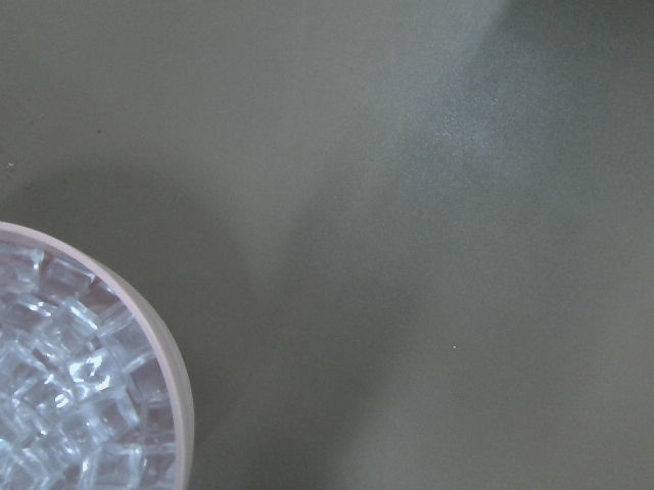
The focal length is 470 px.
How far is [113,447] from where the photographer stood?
0.229 m

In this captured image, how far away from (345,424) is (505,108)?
0.718 ft

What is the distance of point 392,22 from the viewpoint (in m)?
0.308

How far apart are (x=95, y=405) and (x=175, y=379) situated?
65 mm

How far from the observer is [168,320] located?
11.54 inches

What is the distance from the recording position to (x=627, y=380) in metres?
0.278

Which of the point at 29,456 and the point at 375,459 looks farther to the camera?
the point at 375,459

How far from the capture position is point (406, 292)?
0.289 meters

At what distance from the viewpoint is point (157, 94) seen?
309 mm

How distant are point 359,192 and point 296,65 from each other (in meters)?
0.093

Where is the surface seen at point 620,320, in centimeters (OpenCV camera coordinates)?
(17.5, 4.6, 28.2)

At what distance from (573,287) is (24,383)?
30.6 centimetres

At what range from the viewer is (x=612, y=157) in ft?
0.958

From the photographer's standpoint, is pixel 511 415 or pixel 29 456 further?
pixel 511 415

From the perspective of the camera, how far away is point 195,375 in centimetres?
28.9

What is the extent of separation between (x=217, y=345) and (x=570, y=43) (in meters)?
0.294

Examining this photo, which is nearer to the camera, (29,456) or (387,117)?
(29,456)

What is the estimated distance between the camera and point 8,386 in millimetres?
232

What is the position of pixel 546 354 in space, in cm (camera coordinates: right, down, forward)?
(13.0, 6.6, 28.1)

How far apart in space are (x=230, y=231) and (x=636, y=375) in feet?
0.849

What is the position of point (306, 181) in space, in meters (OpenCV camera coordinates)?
(-0.014, -0.039, 0.298)
